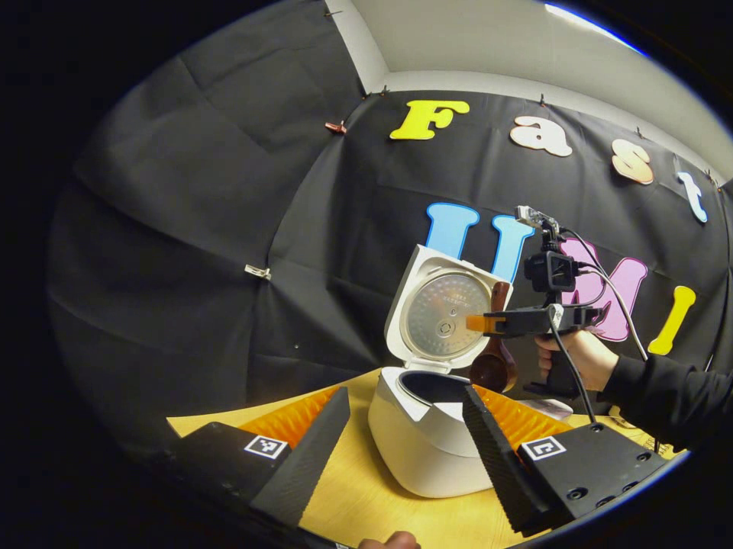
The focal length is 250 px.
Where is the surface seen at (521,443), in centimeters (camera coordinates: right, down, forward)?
(5.2, 7.0, 5.4)

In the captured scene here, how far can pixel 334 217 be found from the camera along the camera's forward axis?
84.5cm

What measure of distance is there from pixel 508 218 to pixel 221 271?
32.50 inches

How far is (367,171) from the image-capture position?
84.3 cm

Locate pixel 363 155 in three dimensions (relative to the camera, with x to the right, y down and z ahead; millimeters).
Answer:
(-30, -538, 869)

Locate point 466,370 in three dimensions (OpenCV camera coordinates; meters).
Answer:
(0.303, 0.348, 0.666)

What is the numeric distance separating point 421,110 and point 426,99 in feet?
0.346

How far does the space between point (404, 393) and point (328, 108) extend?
3.641 ft

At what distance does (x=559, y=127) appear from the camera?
55.5cm

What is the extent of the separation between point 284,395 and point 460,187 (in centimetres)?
99.5

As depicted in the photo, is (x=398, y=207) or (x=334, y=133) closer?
(x=398, y=207)

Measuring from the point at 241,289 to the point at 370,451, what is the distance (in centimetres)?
58.4

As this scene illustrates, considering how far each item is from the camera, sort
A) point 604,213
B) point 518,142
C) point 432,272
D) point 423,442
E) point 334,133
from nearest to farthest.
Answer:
point 423,442 < point 432,272 < point 604,213 < point 518,142 < point 334,133

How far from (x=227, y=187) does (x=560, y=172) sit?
1005 mm

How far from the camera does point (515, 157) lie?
2.043 ft

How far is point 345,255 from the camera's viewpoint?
32.25 inches

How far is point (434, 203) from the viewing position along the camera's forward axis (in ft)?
2.333

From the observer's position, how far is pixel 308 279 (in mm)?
816

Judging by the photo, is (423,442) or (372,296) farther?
(372,296)

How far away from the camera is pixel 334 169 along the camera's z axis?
0.875m

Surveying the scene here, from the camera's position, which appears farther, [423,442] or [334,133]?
[334,133]

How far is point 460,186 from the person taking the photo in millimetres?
687

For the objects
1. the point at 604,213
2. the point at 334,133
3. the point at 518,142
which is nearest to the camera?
the point at 604,213
